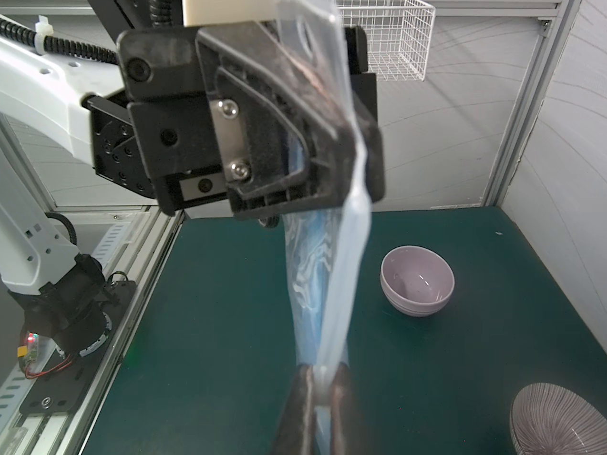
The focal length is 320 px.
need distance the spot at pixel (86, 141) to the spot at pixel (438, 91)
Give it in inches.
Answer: 23.6 inches
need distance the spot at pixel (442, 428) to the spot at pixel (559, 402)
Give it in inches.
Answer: 5.8 inches
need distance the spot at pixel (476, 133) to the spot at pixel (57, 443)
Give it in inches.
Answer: 32.7 inches
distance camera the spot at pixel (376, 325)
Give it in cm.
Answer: 53.6 centimeters
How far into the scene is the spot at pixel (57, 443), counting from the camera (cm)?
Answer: 42.7 centimeters
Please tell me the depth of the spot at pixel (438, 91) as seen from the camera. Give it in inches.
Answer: 23.8 inches
